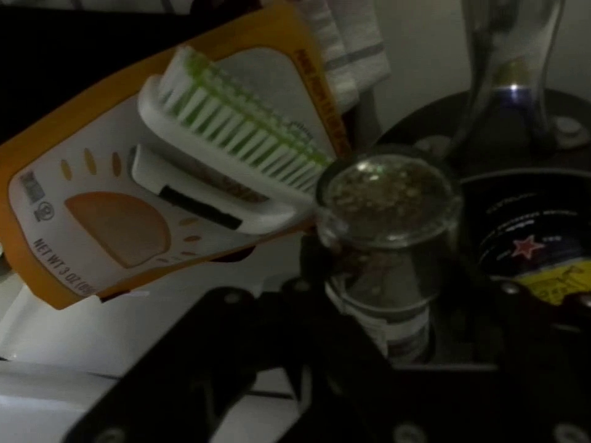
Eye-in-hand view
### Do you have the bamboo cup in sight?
No.

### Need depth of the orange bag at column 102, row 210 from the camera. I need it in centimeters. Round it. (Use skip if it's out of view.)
Maybe 23 centimeters.

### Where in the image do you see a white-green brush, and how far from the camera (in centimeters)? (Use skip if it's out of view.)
column 231, row 154, 21 centimeters

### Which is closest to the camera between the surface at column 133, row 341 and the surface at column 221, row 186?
Pretty sure it's the surface at column 221, row 186.

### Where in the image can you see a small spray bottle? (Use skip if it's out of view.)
skip

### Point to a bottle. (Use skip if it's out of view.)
column 388, row 203

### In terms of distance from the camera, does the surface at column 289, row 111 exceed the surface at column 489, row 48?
Yes.

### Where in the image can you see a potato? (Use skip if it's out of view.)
skip

